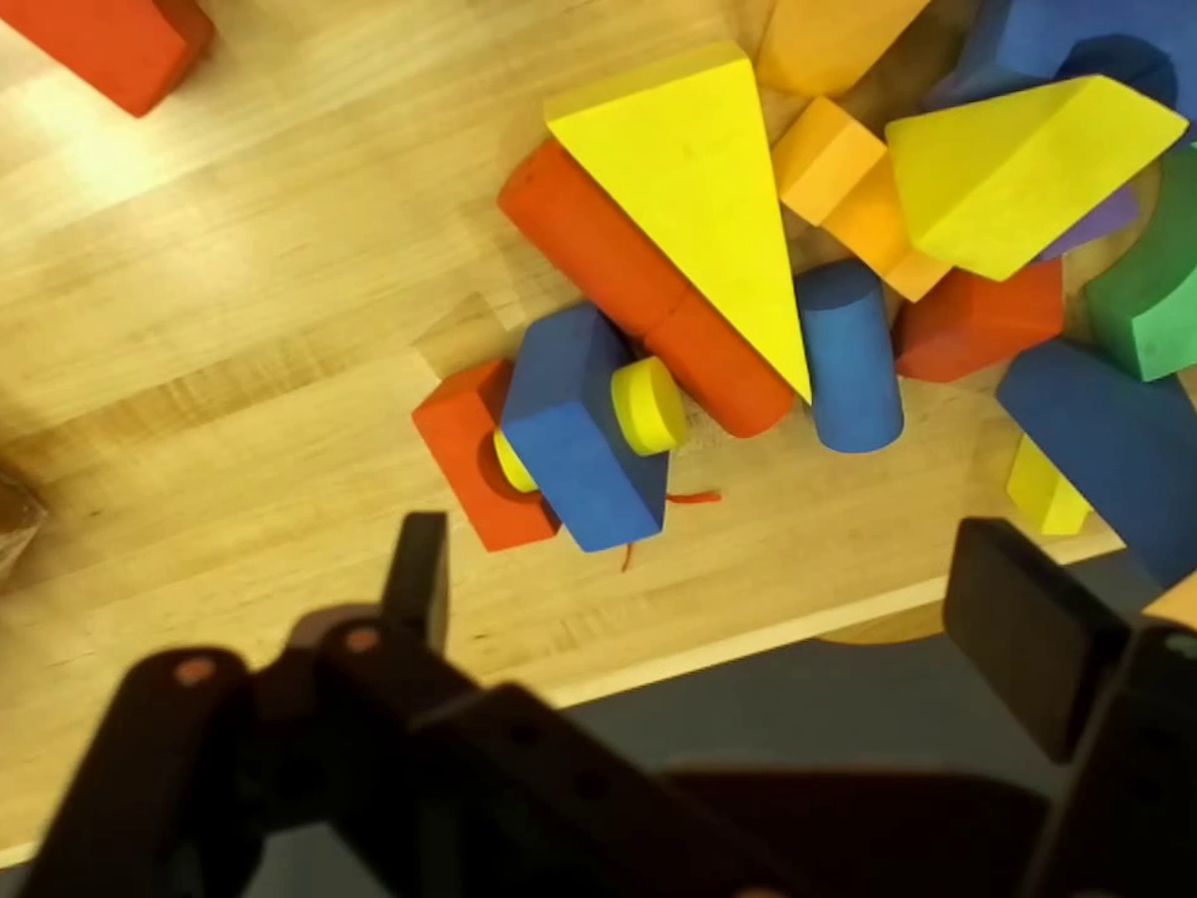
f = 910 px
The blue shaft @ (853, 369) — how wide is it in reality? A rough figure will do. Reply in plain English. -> The blue shaft @ (853, 369): about 3 centimeters.
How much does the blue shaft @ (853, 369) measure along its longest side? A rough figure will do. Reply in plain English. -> Roughly 8 centimeters at its longest.
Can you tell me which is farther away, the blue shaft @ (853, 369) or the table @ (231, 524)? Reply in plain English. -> That's the table.
